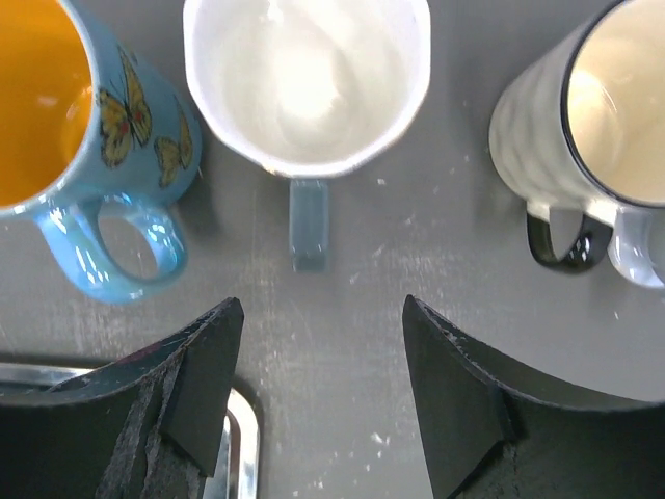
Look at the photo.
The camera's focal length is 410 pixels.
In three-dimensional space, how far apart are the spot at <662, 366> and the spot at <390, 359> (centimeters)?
around 17.8 centimeters
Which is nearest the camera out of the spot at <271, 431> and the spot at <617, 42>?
the spot at <617, 42>
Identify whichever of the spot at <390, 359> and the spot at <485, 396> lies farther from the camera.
the spot at <390, 359>
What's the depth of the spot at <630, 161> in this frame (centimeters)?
around 22.8 centimeters
